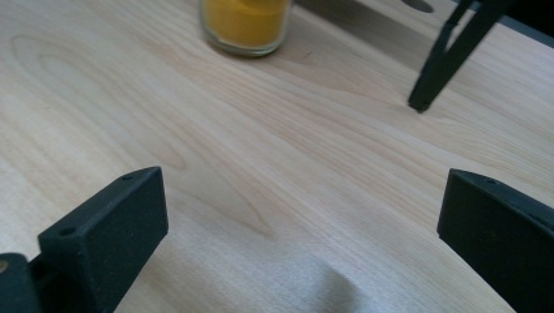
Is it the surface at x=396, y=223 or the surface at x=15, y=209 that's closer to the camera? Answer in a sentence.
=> Comparing how far the surface at x=396, y=223 and the surface at x=15, y=209 are from the camera, the nearer is the surface at x=15, y=209.
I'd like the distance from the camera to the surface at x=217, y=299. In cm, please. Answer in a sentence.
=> Seen from the camera, the surface at x=217, y=299 lies at a depth of 6 cm.
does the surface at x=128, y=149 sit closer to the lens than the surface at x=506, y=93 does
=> Yes.
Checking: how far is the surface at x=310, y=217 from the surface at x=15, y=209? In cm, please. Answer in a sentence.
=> Measured point to point, the surface at x=310, y=217 and the surface at x=15, y=209 are 7 cm apart.
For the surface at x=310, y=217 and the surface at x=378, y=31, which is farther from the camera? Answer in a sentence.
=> Ranking the surface at x=310, y=217 and the surface at x=378, y=31 by depth, the farther comes out as the surface at x=378, y=31.
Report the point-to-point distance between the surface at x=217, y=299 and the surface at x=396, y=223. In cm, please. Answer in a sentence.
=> The distance of the surface at x=217, y=299 from the surface at x=396, y=223 is about 6 cm.
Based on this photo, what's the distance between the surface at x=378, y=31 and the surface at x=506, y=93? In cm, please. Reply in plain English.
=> Straight-line distance, the surface at x=378, y=31 to the surface at x=506, y=93: 8 cm.
